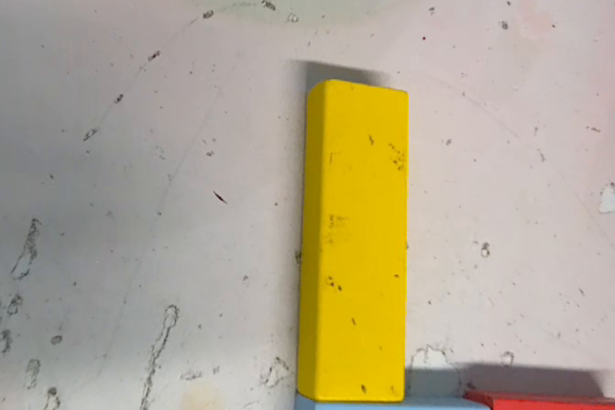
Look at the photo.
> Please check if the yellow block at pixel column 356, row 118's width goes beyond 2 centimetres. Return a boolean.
true
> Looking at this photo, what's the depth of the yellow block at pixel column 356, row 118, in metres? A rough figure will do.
about 0.19 metres
